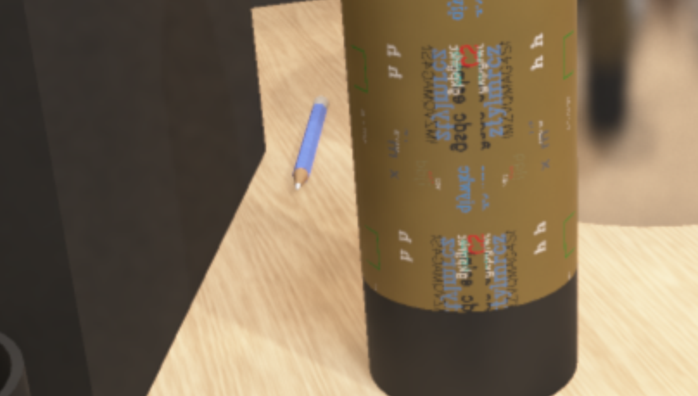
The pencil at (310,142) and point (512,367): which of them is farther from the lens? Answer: the pencil at (310,142)
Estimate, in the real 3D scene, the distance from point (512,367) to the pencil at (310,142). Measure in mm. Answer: 268 mm
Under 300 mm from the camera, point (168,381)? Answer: nope
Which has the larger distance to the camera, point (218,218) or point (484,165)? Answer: point (218,218)
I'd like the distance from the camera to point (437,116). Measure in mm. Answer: 422 mm
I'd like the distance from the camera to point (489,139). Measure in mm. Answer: 424 mm
